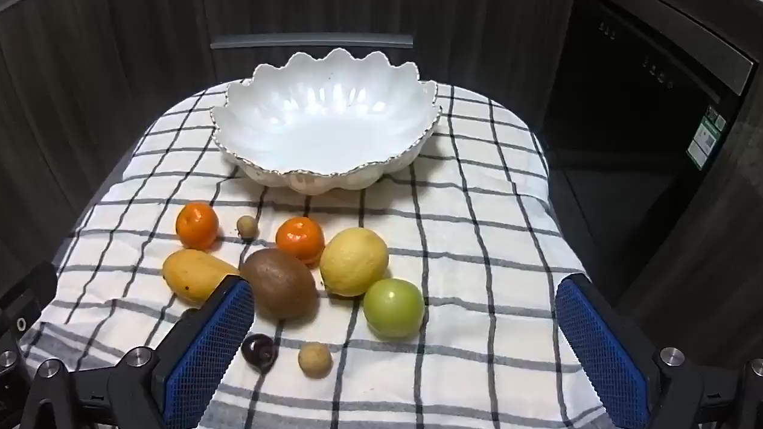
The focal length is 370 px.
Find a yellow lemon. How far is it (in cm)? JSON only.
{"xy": [356, 256], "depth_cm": 29.1}
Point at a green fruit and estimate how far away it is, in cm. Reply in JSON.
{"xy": [393, 305], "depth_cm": 26.4}
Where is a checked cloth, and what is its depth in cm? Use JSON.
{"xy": [474, 428], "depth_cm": 22.3}
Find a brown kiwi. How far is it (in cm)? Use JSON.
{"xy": [282, 283], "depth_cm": 26.9}
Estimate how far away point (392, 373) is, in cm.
25.8
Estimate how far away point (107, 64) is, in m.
0.883
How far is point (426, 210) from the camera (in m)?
0.401
